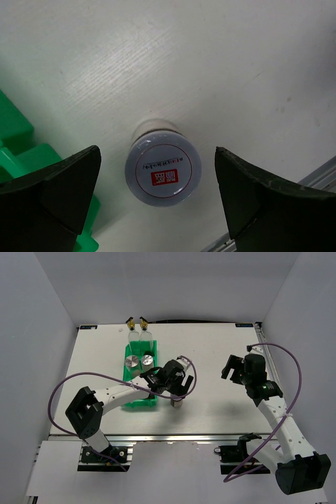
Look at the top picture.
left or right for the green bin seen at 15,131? left
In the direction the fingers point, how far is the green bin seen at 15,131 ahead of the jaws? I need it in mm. 42
